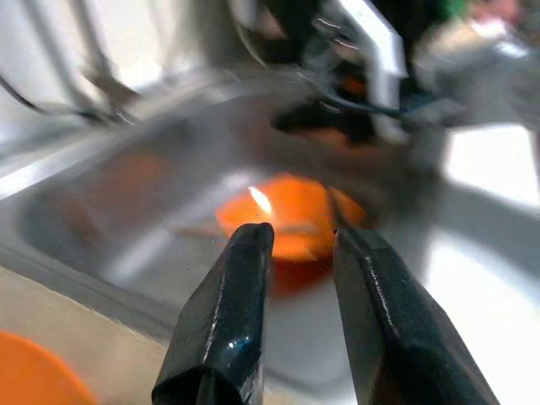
1. How far back from the spot at x=462, y=145 is the spot at x=159, y=224 along the optical axis?
About 0.183 m.
2. From the spot at x=159, y=224, how far is the spot at x=85, y=161?
Roughly 0.149 m in a straight line.
3. Camera-to-spot at x=45, y=51 range?
0.450 m from the camera.
